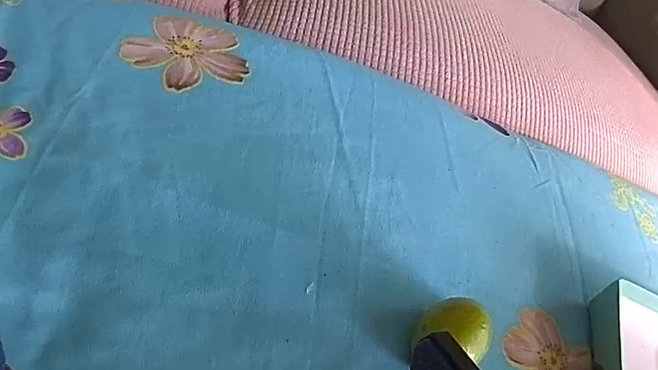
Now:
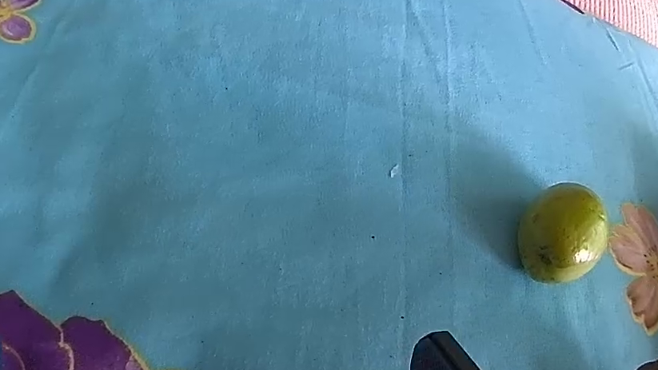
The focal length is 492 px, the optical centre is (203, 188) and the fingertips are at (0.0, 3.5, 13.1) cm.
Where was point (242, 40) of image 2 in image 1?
[195, 173]
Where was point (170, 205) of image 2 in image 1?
[130, 308]
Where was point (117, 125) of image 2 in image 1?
[90, 242]
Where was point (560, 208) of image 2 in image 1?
[445, 319]
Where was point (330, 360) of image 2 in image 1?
out of view
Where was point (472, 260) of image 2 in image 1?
[368, 359]
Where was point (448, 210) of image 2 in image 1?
[352, 319]
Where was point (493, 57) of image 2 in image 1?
[409, 186]
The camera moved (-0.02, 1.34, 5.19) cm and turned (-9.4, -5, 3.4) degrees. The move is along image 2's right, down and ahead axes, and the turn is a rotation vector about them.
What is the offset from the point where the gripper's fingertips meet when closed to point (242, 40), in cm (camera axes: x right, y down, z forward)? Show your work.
Same point in image 1: (195, 173)
Lens distortion: too large to triangulate
Depth ≈ 20.6 cm
Right of the camera ≈ 1.7 cm
Down from the camera ≈ -6.4 cm
Offset = (right, down, depth) − fingertips = (1.7, -6.4, 20.6) − (0.0, 3.5, 13.1) = (1.7, -9.9, 7.5) cm
Would closing now pinch that exact spot? no
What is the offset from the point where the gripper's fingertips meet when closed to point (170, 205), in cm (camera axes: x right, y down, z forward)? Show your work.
Same point in image 1: (130, 308)
Lens distortion: too large to triangulate
Depth ≈ 16.5 cm
Right of the camera = (x − centre x) × depth / focal length = (170 − 203) × 16.5 / 492 = -1.1 cm
Down from the camera = (y − centre y) × depth / focal length = (205 − 188) × 16.5 / 492 = 0.6 cm
Offset = (right, down, depth) − fingertips = (-1.1, 0.6, 16.5) − (0.0, 3.5, 13.1) = (-1.1, -2.9, 3.4) cm
Would closing now pinch that exact spot? no
